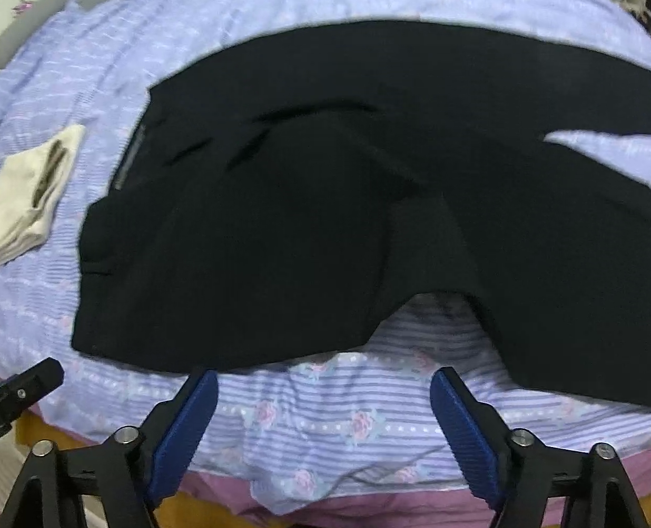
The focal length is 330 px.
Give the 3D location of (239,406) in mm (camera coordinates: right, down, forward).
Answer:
(-62, 103, 215)

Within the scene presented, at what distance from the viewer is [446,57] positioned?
276 mm

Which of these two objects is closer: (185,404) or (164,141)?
(185,404)

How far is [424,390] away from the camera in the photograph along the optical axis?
0.196 meters

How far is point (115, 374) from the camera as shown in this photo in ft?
0.826

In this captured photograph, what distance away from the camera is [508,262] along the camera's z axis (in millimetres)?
183

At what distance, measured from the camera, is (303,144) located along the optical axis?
243mm

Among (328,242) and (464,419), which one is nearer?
(464,419)

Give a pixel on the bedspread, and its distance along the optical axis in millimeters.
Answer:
(318,408), 205 millimeters

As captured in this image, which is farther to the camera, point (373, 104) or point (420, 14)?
point (420, 14)

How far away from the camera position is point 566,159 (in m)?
0.200

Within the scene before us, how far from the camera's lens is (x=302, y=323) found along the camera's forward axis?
0.217 m

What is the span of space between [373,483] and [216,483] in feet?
0.504

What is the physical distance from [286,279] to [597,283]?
225 millimetres

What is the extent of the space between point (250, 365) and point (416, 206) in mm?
157

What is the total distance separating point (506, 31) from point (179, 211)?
440 millimetres

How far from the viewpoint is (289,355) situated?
0.709 ft

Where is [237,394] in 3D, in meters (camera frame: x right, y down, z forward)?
(-0.064, 0.094, 0.219)
